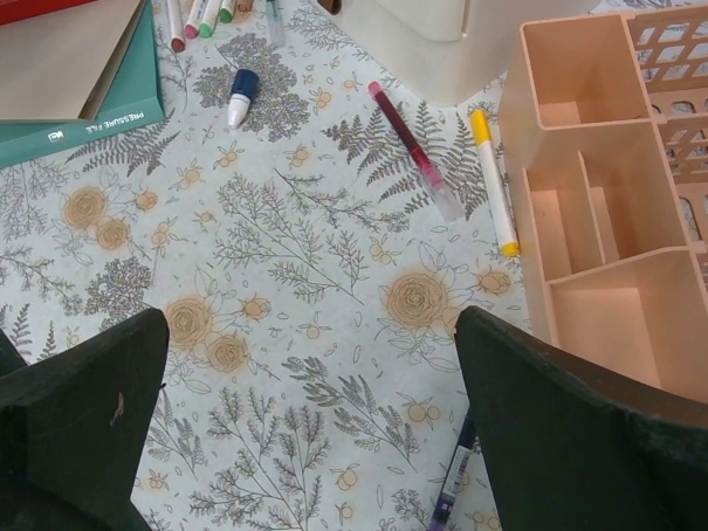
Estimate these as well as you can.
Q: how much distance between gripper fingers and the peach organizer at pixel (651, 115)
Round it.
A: Around 26 cm.
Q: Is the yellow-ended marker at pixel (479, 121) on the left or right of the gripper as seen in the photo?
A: Right.
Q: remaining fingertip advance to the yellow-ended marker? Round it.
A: Around 25 cm.
